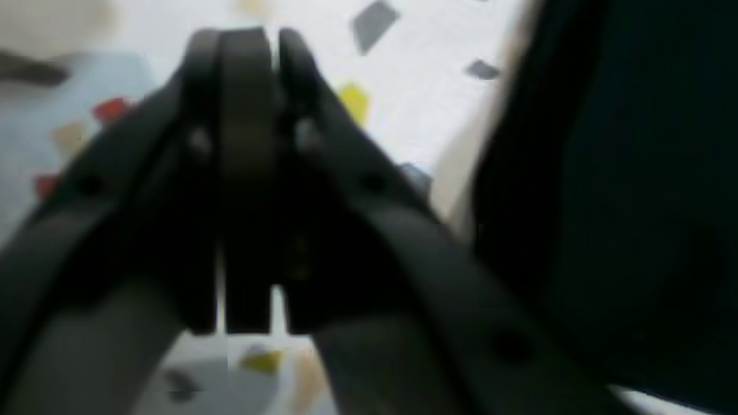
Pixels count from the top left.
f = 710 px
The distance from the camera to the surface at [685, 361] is 212 millimetres.
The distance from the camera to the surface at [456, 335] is 71 millimetres.
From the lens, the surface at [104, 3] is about 133 millimetres away.
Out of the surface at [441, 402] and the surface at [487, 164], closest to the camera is the surface at [441, 402].
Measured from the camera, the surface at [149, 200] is 84 millimetres away.
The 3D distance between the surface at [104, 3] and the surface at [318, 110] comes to 62 millimetres.
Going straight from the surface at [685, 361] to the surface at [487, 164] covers 83 millimetres.
